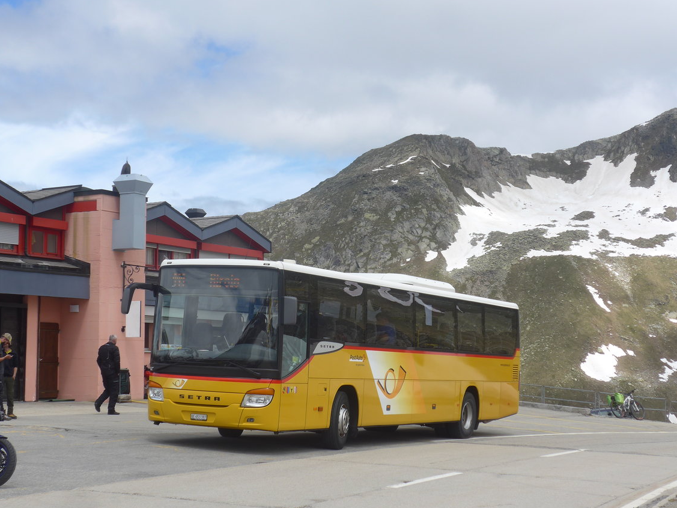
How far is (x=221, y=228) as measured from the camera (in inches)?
1386

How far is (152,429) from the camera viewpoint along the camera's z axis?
56.8 feet

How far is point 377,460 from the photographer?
13633mm

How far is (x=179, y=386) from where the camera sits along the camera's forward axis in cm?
1372

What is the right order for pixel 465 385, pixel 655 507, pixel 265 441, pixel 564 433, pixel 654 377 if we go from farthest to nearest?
pixel 654 377 → pixel 564 433 → pixel 465 385 → pixel 265 441 → pixel 655 507

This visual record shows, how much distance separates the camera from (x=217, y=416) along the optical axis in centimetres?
1347

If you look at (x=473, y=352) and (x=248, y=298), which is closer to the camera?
(x=248, y=298)

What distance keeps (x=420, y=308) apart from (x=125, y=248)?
12.9 metres

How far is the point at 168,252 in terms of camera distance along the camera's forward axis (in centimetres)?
3300

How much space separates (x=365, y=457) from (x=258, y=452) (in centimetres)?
175

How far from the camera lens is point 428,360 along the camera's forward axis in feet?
58.0

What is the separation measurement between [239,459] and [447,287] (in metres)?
7.68

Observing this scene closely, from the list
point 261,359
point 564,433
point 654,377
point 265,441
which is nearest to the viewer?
point 261,359

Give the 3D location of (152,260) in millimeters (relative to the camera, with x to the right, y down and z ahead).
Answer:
(-6893, 223, 32030)

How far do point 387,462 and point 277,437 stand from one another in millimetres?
4171

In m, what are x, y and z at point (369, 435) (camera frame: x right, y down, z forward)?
(0.69, 3.99, 19.04)

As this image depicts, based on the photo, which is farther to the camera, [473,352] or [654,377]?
[654,377]

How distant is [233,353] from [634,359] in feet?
222

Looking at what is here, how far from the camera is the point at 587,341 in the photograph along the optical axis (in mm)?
78464

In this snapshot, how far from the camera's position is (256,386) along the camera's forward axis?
13356mm

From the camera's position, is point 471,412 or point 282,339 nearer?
point 282,339

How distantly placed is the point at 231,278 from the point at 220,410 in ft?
6.85

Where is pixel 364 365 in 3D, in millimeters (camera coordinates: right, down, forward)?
(465, 2001, 15583)
